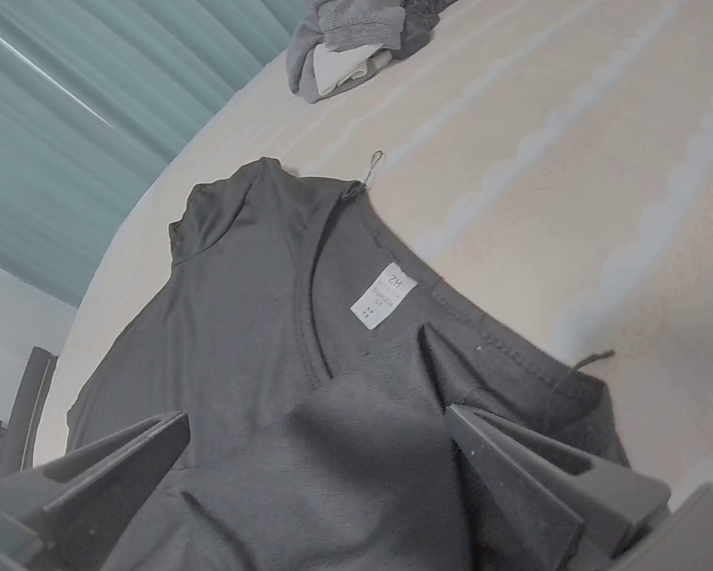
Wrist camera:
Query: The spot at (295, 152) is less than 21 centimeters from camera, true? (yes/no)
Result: no
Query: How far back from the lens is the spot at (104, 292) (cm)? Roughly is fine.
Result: roughly 58 centimeters
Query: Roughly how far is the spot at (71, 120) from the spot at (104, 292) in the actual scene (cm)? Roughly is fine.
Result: roughly 128 centimeters
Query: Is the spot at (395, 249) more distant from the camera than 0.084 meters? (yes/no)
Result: yes
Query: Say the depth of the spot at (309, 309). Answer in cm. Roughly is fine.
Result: roughly 16 centimeters
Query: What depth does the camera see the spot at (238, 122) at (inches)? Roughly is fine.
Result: roughly 22 inches
